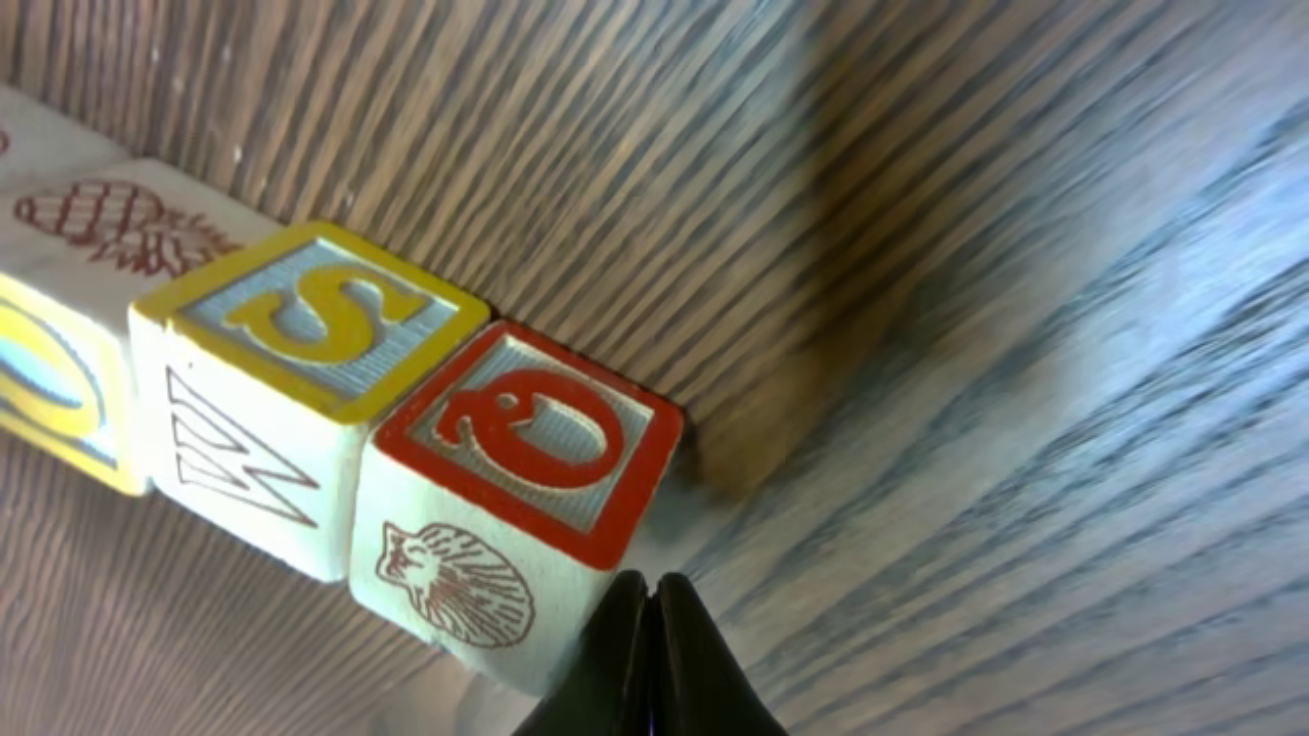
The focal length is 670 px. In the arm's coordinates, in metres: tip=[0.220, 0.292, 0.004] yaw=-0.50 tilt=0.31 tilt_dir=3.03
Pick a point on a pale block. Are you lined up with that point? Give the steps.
Pale block: at (78, 264)
Where the gripper would land: (672, 543)
Gap right in the image ≈ -0.070 m
Gap up in the image ≈ 0.048 m
Image right, in the arm's axes = (cos(yaw), sin(yaw)) = (cos(-0.50), sin(-0.50)) = (0.878, -0.479)
Image up, in the arm's axes = (-sin(yaw), cos(yaw)) = (0.479, 0.878)
Move = gap right × image right + gap up × image up = -0.070 × (0.878, -0.479) + 0.048 × (0.479, 0.878) = (-0.038, 0.076) m
New position = tip + move = (0.220, 0.292) + (-0.038, 0.076) = (0.182, 0.368) m
Distance to move = √((-0.038)² + 0.076²) = 0.085 m
Lined up (within 0.02 m)? 0.085 ≥ 0.02, so no
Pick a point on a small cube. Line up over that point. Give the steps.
Small cube: at (516, 458)
Where the gripper would land: (672, 543)
Gap right in the image ≈ -0.014 m
Gap up in the image ≈ 0.030 m
Image right, in the arm's axes = (cos(yaw), sin(yaw)) = (cos(-0.50), sin(-0.50)) = (0.878, -0.479)
Image up, in the arm's axes = (-sin(yaw), cos(yaw)) = (0.479, 0.878)
Move = gap right × image right + gap up × image up = -0.014 × (0.878, -0.479) + 0.030 × (0.479, 0.878) = (0.002, 0.033) m
New position = tip + move = (0.220, 0.292) + (0.002, 0.033) = (0.222, 0.325) m
Distance to move = √(0.002² + 0.033²) = 0.033 m
Lined up before moving (within 0.02 m)? 0.033 ≥ 0.02, so no
